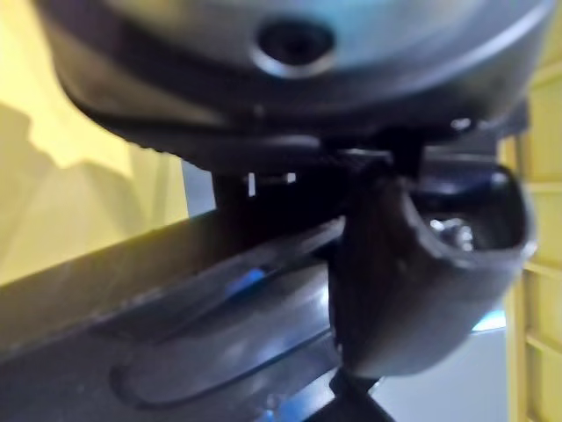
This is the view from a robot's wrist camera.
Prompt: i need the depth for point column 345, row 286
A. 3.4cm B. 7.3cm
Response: B. 7.3cm

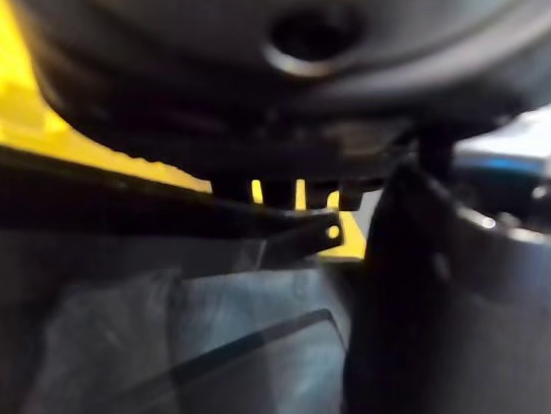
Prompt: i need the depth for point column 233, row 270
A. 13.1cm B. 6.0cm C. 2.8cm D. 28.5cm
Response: A. 13.1cm

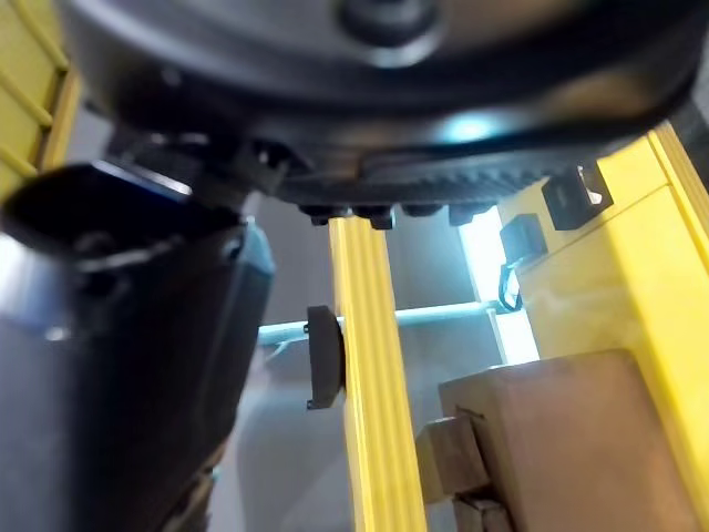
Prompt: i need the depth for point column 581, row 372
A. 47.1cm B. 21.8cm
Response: A. 47.1cm

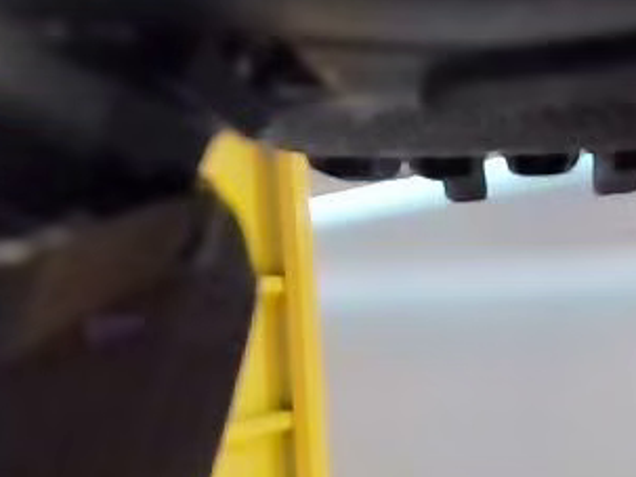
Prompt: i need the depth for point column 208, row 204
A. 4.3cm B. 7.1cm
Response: B. 7.1cm

